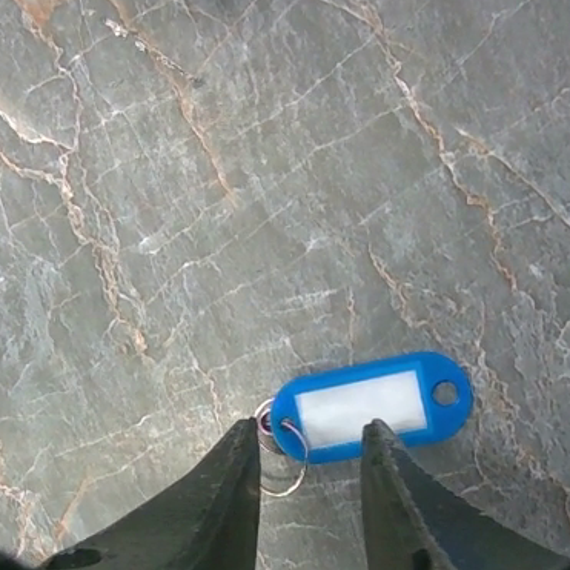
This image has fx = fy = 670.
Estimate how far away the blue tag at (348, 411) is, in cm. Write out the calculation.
Physical size ≈ 4.9 cm
Endpoints: (270, 428), (470, 387)
Size in pixels = √((470 - 270)² + (428 - 387)²) = 204 px
Depth = focal length × physical size / size in pixels = 670 × 4.9 / 204 = 16.1 cm
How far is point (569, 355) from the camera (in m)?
0.154
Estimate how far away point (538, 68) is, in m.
0.146
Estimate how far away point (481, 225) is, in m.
0.153
